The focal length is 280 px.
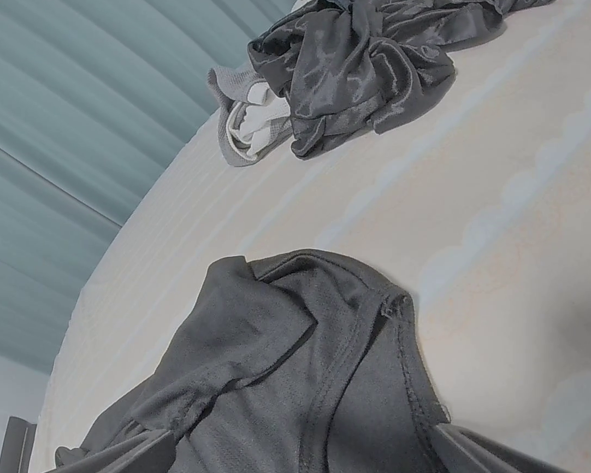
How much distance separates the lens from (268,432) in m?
0.12

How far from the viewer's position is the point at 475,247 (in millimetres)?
116

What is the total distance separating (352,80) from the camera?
0.689 ft

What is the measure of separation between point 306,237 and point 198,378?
12.0cm

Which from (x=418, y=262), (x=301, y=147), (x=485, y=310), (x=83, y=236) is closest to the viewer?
(x=485, y=310)

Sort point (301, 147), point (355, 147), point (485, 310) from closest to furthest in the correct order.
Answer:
point (485, 310)
point (355, 147)
point (301, 147)

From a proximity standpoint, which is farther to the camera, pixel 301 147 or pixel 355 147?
pixel 301 147

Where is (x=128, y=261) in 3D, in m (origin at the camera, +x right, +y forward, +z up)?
(-0.402, 0.619, -0.049)

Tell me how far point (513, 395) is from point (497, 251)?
61 mm

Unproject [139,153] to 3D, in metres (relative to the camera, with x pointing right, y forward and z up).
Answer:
(-0.799, 1.356, 0.451)

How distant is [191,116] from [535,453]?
5.220 ft

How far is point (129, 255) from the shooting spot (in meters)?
0.65

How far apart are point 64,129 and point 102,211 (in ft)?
1.59

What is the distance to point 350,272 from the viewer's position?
0.14 meters

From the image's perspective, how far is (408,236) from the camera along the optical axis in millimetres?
144

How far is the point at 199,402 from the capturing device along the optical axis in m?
0.16

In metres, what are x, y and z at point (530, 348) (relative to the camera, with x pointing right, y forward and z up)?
(0.085, 0.078, -0.036)

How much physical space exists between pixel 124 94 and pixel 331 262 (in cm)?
152.4

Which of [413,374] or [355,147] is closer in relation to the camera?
[413,374]

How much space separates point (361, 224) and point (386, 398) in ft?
0.34

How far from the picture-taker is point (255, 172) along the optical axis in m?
0.34

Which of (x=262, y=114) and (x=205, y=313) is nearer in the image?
(x=205, y=313)

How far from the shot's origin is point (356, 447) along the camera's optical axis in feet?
0.30
